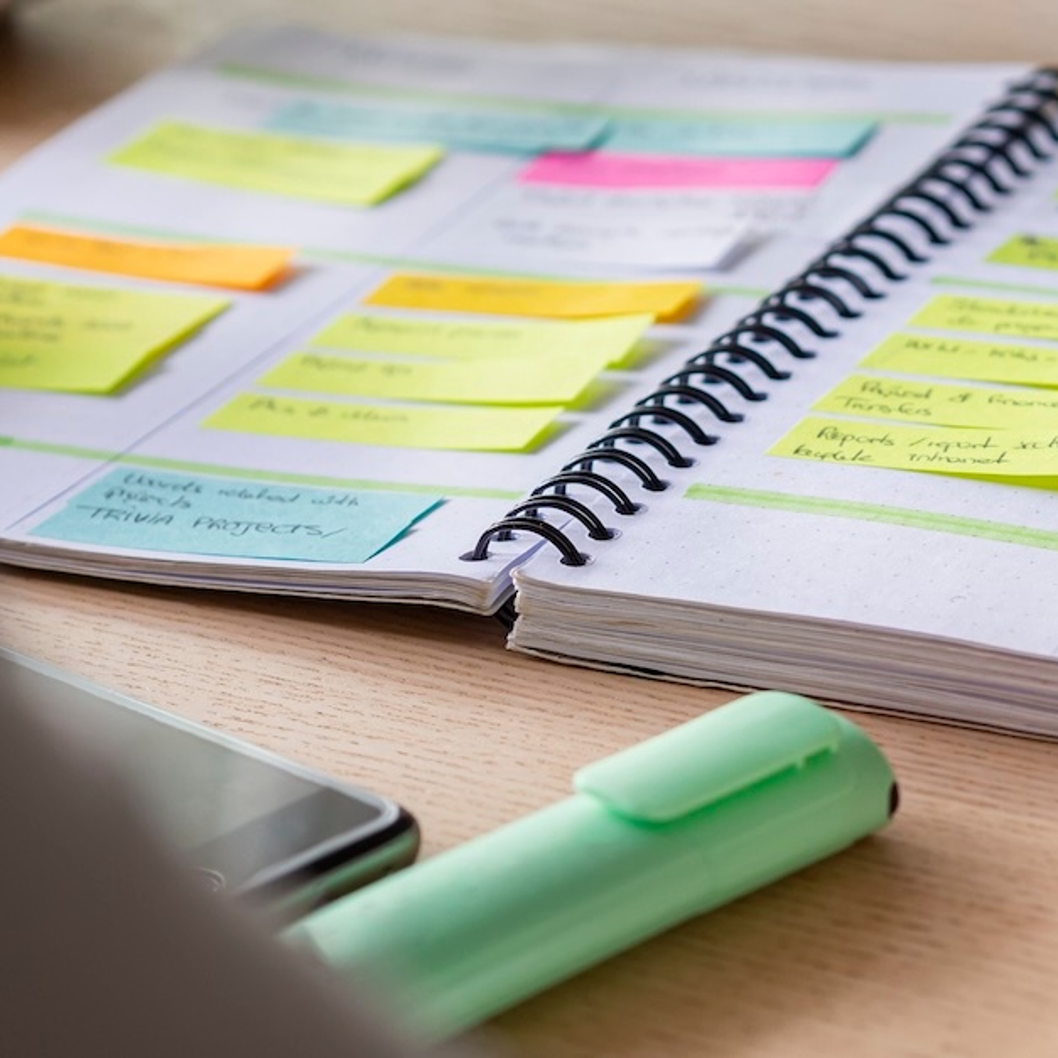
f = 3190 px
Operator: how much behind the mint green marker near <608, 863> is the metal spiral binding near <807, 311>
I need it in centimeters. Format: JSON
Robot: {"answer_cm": 17.4}
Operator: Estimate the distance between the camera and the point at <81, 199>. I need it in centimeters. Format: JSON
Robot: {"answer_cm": 70.1}
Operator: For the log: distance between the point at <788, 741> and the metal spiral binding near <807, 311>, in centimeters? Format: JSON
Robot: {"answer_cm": 17.8}
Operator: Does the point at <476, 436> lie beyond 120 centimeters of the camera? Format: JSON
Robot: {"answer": false}
